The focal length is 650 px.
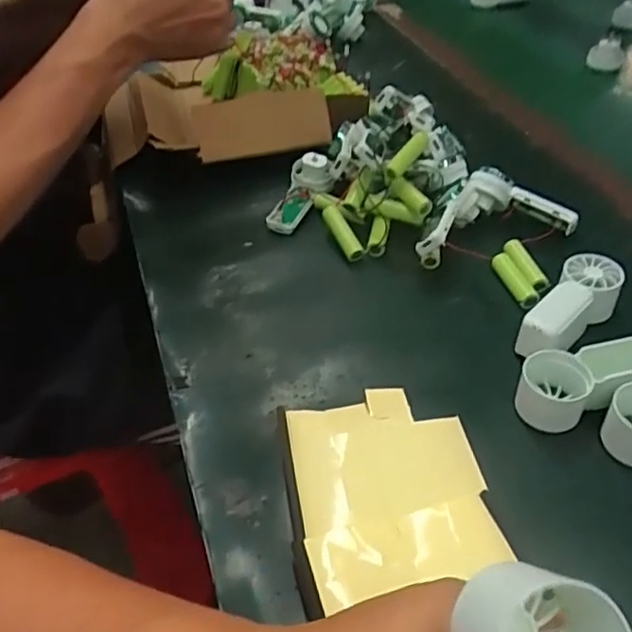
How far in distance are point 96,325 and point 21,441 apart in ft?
0.463

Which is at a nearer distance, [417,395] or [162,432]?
[417,395]

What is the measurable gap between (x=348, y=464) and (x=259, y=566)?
0.073 meters

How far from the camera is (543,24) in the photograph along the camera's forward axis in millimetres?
1209

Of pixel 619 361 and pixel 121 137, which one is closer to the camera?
pixel 619 361

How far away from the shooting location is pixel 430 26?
0.988 metres

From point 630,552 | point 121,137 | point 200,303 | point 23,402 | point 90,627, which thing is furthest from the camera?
point 121,137

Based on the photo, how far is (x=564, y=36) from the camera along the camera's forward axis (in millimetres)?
1198

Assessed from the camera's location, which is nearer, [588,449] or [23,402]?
[588,449]

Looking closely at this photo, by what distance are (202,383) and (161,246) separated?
0.157 meters

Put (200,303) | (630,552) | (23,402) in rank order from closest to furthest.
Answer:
(630,552), (200,303), (23,402)

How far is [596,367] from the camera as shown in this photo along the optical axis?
396 millimetres

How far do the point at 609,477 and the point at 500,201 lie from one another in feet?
0.812

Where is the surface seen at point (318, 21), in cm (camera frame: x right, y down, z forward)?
(0.3, -38.1, 84.0)

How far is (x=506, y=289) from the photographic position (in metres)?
0.480

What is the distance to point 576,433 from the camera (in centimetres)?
38.9

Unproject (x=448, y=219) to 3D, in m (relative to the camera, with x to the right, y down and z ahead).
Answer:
(0.102, -0.074, 0.496)

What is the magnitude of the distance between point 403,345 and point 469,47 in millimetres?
778

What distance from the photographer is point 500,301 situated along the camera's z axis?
479mm

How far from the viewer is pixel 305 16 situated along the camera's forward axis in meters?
0.848

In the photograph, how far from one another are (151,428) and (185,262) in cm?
23.2

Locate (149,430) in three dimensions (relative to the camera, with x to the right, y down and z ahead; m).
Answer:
(-0.175, 0.121, 0.682)

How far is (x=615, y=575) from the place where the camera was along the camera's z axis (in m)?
0.366
